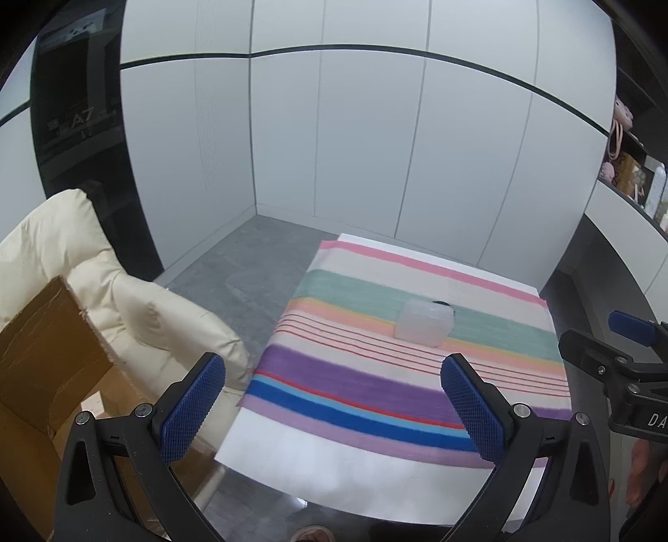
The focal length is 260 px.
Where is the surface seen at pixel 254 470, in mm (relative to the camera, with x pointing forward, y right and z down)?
(240, -94, 228)

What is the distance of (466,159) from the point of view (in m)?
0.908

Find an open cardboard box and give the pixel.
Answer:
(46, 355)

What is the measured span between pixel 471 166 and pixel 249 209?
1.278 metres

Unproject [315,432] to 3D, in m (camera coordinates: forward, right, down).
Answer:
(0.285, -0.021, 0.190)

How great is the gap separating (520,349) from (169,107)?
1.374 meters

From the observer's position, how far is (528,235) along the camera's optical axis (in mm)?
958

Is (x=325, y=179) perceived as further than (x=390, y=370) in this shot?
Yes

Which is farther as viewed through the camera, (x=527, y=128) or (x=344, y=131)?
(x=344, y=131)

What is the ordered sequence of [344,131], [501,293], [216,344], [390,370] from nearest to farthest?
[216,344] < [390,370] < [501,293] < [344,131]

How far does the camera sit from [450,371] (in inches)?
3.85

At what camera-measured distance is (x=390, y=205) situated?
1210mm

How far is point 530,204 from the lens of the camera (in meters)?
0.872

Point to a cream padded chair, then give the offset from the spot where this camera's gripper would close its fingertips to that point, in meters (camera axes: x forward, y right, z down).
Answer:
(138, 300), offset (0.206, -0.321, -0.004)

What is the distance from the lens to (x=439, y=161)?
3.182ft

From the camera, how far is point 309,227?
1.500 metres

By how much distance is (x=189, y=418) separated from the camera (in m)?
0.071

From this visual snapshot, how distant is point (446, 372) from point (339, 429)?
0.243 meters

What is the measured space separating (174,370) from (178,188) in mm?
927
